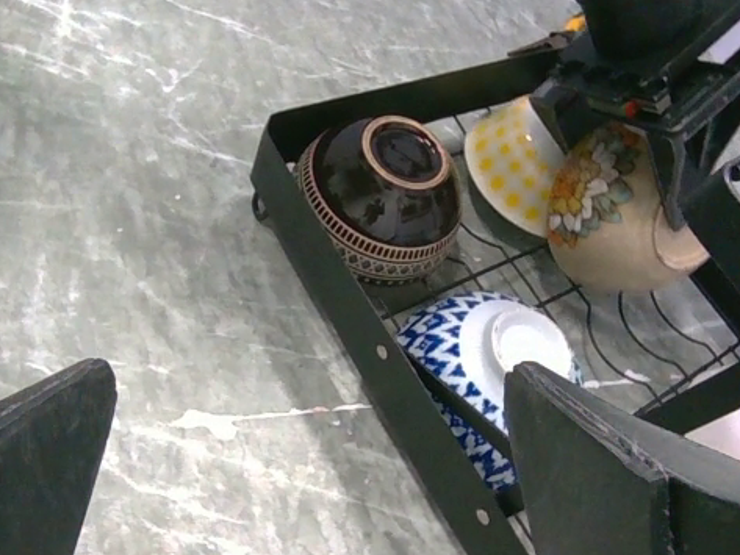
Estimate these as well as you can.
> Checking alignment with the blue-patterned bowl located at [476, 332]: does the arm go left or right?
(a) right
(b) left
a
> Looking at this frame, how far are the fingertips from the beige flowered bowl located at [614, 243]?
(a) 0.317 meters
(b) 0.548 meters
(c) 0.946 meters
a
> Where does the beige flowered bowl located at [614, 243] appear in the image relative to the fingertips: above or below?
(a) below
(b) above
b
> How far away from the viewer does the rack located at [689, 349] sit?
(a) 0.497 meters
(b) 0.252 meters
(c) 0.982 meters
a
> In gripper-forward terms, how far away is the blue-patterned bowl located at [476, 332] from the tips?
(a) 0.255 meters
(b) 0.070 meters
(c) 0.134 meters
c
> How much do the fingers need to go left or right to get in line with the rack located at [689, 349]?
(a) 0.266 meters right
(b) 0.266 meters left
a
